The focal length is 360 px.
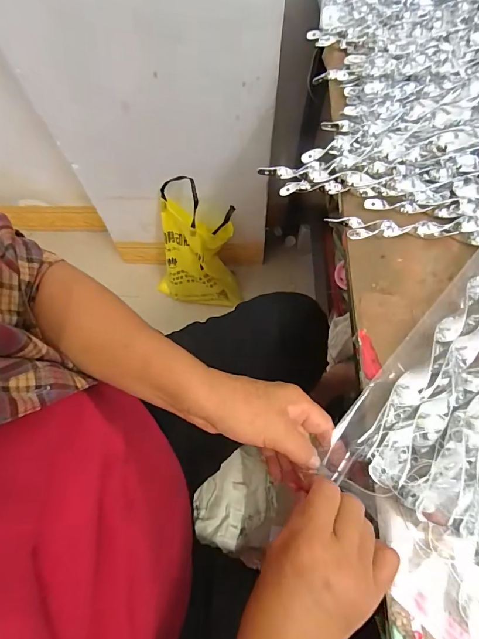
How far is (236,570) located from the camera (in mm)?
429

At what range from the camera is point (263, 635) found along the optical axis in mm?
216

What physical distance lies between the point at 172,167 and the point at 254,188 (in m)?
0.194

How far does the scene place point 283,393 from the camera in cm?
28.9

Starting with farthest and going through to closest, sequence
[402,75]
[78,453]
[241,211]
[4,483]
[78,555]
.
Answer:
[241,211] → [402,75] → [78,453] → [78,555] → [4,483]

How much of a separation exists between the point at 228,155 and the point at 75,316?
606 mm

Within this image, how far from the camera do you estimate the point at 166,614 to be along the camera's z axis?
277 mm

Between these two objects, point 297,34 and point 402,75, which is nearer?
point 402,75

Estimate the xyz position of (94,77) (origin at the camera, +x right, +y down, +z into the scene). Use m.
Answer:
(-0.253, -0.422, 0.630)

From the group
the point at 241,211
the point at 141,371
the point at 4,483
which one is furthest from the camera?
the point at 241,211

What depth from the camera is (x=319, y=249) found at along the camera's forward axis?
3.771 ft

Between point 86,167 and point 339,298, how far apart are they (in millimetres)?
705

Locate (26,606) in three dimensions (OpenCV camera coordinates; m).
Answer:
(-0.118, 0.158, 0.199)

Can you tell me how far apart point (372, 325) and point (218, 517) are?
0.326 metres

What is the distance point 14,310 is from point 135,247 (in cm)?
88.1

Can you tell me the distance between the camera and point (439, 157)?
375 mm

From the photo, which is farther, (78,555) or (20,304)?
(20,304)

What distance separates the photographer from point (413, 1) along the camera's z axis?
0.483 meters

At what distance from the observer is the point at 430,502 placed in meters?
0.275

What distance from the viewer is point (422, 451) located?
293mm

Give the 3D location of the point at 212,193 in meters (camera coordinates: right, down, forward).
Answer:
(-0.064, -0.305, 0.872)

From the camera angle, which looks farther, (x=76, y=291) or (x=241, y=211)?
(x=241, y=211)

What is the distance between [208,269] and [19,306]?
0.774 m
